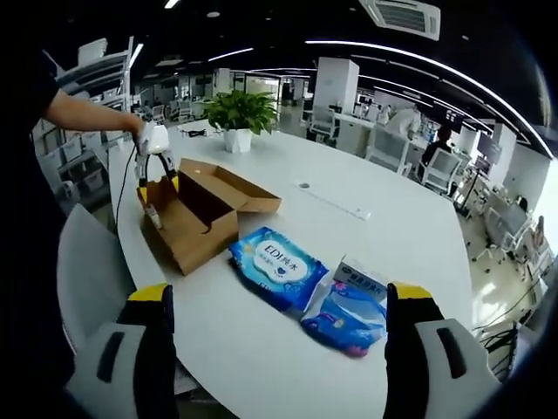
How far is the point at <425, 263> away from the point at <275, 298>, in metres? 0.42 metres.
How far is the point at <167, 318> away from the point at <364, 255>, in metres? 0.43 metres.
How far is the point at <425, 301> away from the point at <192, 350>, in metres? 0.32 metres.
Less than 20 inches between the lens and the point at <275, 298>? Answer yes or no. Yes.
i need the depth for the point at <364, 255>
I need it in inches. 16 inches.
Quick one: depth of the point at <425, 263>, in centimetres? 38 centimetres.
